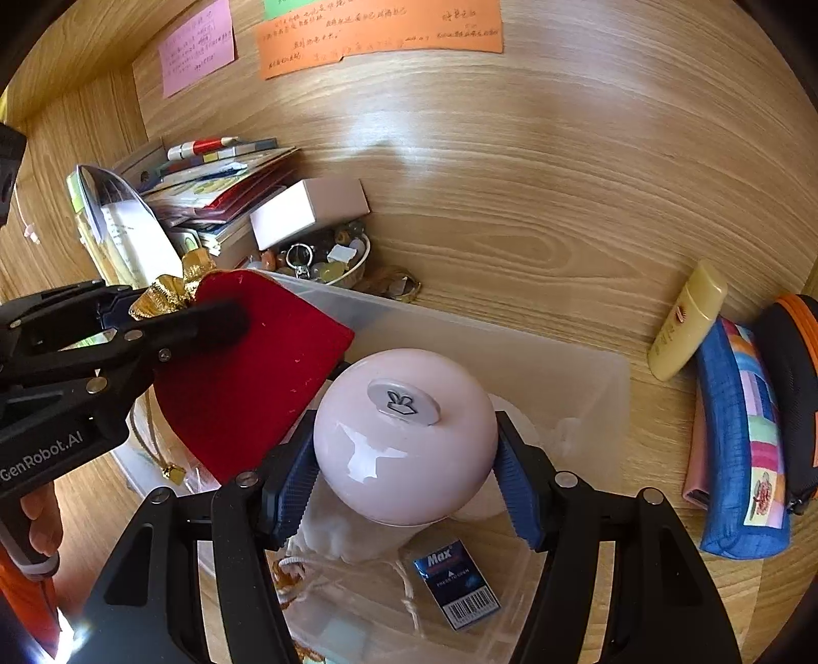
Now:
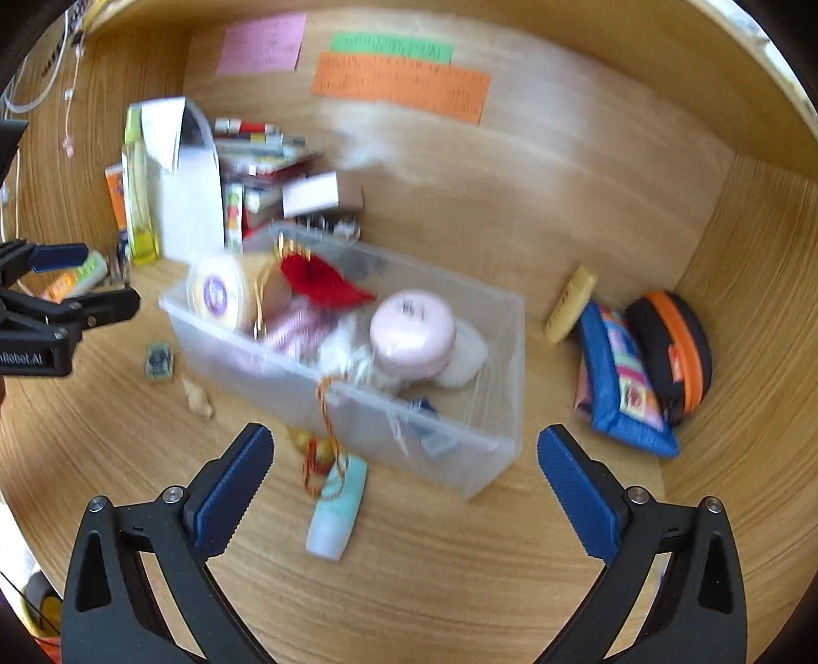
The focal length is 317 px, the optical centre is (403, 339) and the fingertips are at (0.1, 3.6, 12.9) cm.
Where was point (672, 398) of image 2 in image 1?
[807, 490]
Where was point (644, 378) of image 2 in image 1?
[777, 455]
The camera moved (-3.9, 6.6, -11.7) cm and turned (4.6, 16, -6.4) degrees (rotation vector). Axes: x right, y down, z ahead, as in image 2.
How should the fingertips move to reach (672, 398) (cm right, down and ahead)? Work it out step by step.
Same point in image 1: (807, 490)
Lens distortion: too large to triangulate
Depth ≈ 21.2 cm
Right of the camera ≈ 25.1 cm
Down from the camera ≈ 5.5 cm
Offset = (right, down, depth) - fingertips = (25.1, 5.5, 21.2) - (0.1, 3.6, 12.9) = (25.0, 1.9, 8.3) cm
Between the fingers? no
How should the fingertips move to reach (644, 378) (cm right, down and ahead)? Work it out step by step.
Same point in image 1: (777, 455)
Lens distortion: too large to triangulate
Depth ≈ 24.3 cm
Right of the camera ≈ 23.6 cm
Down from the camera ≈ 3.8 cm
Offset = (right, down, depth) - fingertips = (23.6, 3.8, 24.3) - (0.1, 3.6, 12.9) = (23.5, 0.2, 11.4) cm
Between the fingers? no
